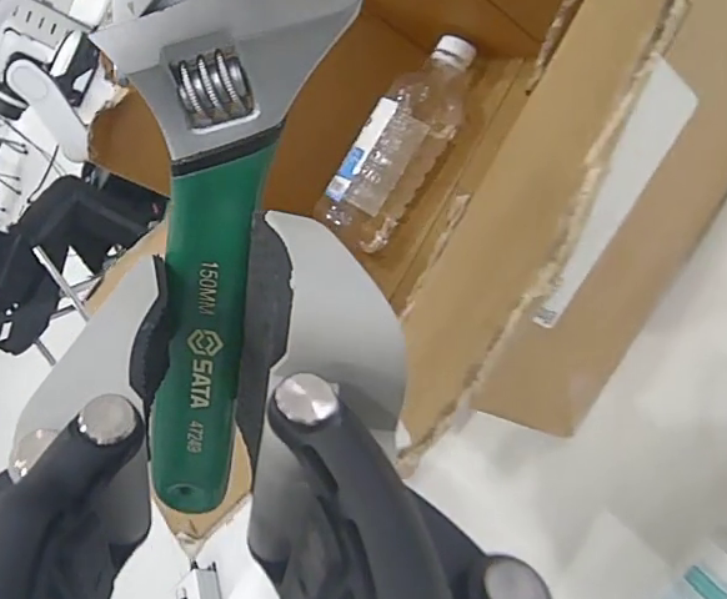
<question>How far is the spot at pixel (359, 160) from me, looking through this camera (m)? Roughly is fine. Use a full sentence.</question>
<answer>The camera depth at the spot at pixel (359, 160) is 0.50 m.</answer>
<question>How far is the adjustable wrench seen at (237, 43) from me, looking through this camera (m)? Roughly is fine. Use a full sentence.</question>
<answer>The camera depth at the adjustable wrench seen at (237, 43) is 0.11 m.</answer>
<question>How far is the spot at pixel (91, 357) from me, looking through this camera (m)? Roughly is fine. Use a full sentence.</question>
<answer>The camera depth at the spot at pixel (91, 357) is 0.09 m.</answer>
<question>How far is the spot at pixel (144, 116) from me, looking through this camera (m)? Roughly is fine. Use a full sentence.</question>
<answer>The camera depth at the spot at pixel (144, 116) is 0.46 m.</answer>
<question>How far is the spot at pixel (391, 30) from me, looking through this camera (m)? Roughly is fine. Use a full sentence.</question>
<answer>The camera depth at the spot at pixel (391, 30) is 0.55 m.</answer>
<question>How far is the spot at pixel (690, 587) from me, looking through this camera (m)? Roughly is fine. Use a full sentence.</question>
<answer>The camera depth at the spot at pixel (690, 587) is 0.29 m.</answer>
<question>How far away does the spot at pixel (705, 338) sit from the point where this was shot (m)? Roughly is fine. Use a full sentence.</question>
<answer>In camera coordinates, the spot at pixel (705, 338) has a depth of 0.35 m.</answer>
